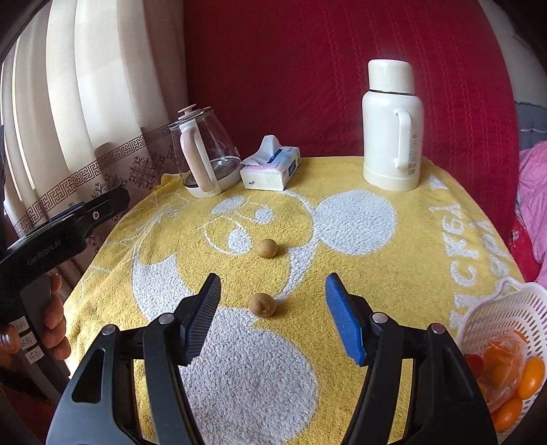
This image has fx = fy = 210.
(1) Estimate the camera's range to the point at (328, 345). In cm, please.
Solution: 17.1
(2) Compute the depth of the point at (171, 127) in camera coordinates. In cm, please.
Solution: 38.6
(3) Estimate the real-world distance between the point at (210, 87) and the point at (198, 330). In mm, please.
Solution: 1124
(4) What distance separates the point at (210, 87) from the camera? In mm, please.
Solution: 875
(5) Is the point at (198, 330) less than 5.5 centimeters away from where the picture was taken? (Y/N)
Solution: N.
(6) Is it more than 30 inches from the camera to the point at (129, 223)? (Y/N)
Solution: N.
